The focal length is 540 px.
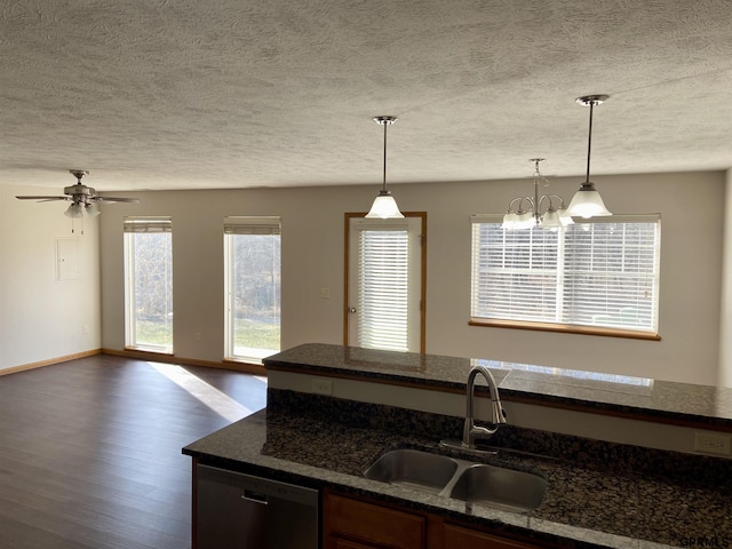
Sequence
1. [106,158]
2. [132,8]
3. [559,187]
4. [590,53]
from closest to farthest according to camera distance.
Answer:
[132,8] < [590,53] < [106,158] < [559,187]

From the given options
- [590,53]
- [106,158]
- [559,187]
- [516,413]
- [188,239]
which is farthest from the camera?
[188,239]

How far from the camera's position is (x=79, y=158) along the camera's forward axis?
432 cm

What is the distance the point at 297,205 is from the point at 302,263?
0.72m

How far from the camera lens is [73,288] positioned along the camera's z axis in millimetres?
7527

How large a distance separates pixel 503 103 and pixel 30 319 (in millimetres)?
6794

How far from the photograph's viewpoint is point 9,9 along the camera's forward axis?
150cm

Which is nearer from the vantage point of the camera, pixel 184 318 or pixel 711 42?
pixel 711 42

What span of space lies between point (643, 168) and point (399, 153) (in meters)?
2.24

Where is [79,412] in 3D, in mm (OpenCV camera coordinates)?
(-2837, 1365, 5352)

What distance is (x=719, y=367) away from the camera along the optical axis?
472cm

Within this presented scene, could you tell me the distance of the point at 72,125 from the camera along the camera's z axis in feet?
10.0

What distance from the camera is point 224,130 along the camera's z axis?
10.5 ft

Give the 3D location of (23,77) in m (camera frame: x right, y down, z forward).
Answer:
(-1.36, -0.78, 2.14)

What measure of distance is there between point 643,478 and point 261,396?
14.8 ft

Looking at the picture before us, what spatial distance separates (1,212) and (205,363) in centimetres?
305

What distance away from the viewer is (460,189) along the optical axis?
5758 mm

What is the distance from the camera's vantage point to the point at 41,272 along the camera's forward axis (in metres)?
7.07

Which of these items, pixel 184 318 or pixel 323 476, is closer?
pixel 323 476

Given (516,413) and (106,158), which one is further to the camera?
(106,158)

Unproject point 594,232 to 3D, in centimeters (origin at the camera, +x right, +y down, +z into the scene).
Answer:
(221, -40, 524)

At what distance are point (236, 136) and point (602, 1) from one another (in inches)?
94.9

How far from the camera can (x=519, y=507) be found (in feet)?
6.66
